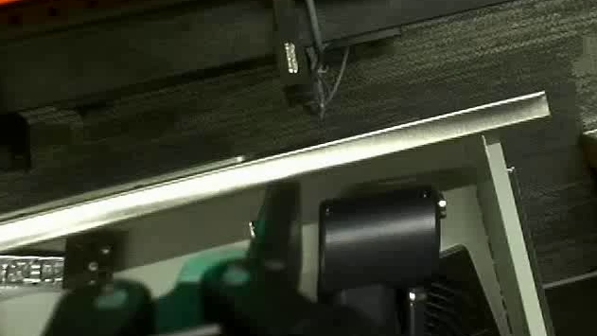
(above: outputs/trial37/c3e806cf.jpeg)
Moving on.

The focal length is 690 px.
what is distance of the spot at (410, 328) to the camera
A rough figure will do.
45 cm
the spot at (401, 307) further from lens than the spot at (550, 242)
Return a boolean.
False
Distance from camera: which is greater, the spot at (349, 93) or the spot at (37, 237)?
The spot at (349, 93)
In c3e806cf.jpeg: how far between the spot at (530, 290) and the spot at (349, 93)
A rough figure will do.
86 cm
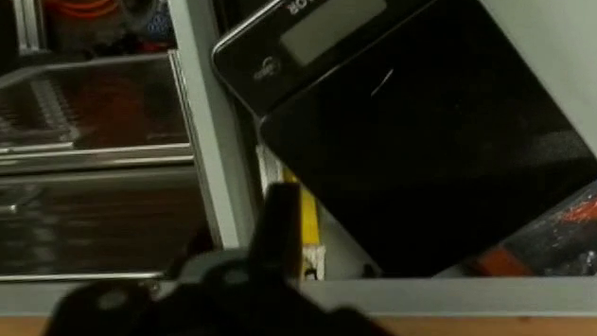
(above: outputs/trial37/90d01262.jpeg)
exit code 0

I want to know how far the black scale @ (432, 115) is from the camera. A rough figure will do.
38 cm
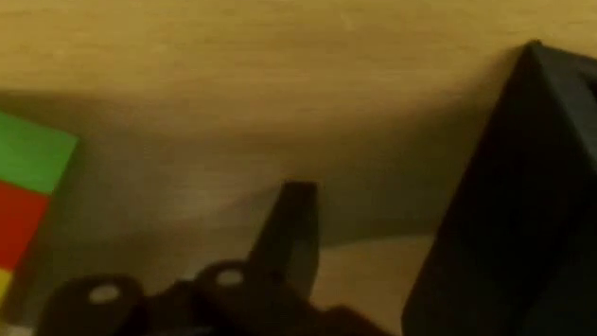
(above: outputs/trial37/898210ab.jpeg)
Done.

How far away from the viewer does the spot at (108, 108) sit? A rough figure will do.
14 cm
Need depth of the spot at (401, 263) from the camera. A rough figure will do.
17 cm
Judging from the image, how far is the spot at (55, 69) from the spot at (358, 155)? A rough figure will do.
6 cm
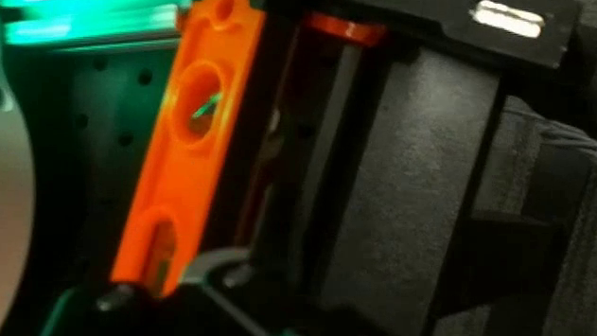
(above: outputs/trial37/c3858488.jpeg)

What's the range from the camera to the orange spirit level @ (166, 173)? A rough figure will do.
24 cm
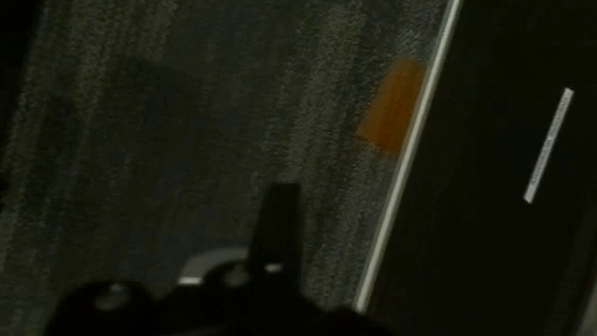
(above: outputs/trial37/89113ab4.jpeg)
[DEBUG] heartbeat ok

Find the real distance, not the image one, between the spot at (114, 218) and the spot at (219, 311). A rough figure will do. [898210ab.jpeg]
6 cm
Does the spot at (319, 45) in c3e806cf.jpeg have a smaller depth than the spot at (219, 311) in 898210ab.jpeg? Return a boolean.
False
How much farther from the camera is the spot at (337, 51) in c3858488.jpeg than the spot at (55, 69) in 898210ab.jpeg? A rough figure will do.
9 cm
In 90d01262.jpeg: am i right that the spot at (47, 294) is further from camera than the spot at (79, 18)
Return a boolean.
False
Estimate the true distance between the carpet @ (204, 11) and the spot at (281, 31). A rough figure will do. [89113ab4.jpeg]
11 cm
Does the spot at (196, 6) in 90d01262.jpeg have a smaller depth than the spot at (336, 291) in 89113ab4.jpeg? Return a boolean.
True
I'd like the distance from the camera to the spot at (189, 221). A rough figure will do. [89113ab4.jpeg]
103 cm
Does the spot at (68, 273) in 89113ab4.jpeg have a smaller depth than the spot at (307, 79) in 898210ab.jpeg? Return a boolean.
False
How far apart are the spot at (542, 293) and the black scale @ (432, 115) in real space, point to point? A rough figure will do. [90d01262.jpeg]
11 cm
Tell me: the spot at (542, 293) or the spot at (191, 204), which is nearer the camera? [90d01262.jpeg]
The spot at (542, 293)
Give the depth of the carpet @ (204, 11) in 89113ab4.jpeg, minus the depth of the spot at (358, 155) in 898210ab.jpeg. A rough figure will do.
80 cm
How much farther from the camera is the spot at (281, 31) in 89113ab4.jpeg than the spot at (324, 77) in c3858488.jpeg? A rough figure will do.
73 cm
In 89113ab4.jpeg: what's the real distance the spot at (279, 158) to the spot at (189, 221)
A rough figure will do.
16 cm
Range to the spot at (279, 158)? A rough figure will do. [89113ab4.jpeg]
102 cm
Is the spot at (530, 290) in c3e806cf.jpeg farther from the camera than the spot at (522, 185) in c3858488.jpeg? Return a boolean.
False
